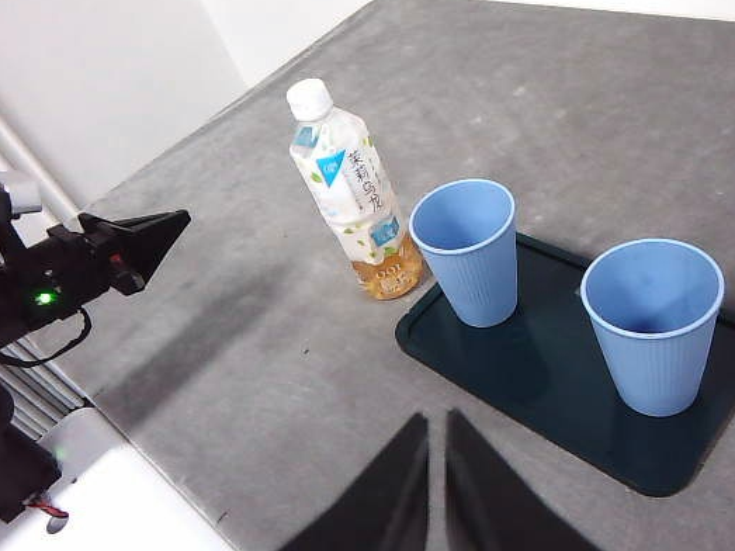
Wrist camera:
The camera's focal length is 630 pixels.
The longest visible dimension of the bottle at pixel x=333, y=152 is eight inches.
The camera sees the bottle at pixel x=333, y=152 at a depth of nineteen inches.
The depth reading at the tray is twenty inches.
